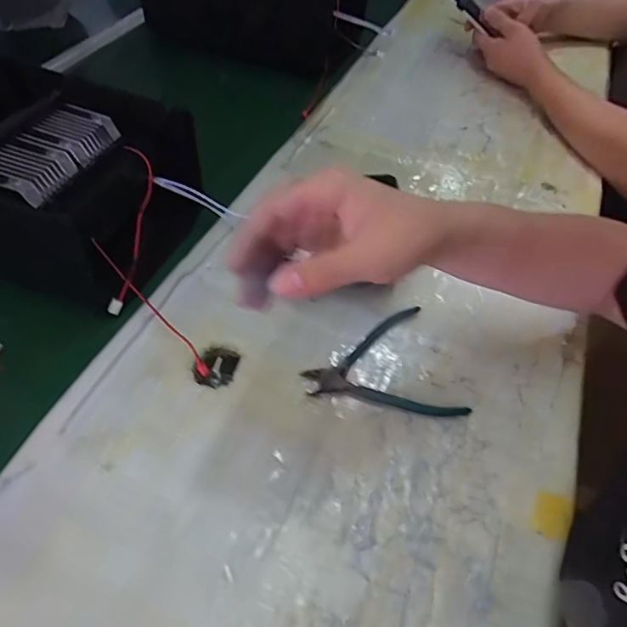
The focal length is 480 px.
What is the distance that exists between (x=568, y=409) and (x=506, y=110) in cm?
49.8

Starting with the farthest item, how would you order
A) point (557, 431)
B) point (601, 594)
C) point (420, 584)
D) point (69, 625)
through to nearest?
point (557, 431) → point (420, 584) → point (69, 625) → point (601, 594)

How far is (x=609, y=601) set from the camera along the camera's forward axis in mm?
273

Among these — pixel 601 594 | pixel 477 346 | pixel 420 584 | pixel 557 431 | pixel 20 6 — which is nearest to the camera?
pixel 601 594

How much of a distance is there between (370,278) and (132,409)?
24.9 centimetres

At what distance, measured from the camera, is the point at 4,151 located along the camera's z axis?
18.35 inches

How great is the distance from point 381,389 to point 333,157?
370 mm

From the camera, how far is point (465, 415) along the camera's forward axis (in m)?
0.426

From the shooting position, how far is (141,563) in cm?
34.2

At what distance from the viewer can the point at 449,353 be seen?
472mm

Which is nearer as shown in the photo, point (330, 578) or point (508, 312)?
point (330, 578)

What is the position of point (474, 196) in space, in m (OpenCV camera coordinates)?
(0.212, -0.154, 0.632)

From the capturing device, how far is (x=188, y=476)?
38.3 centimetres

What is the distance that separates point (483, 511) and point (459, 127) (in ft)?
1.766

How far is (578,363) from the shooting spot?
1.537 feet

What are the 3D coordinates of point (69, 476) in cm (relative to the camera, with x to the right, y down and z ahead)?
(-18.9, 12.6, 37.2)

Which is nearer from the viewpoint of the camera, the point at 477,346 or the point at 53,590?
the point at 53,590

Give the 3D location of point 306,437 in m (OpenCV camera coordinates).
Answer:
(-0.006, 0.107, 0.412)

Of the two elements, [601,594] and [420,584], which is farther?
[420,584]

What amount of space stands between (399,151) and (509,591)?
52.6 centimetres

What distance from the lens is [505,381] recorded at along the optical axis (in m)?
0.454

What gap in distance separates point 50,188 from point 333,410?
1.116 feet

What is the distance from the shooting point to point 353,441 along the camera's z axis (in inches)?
16.26
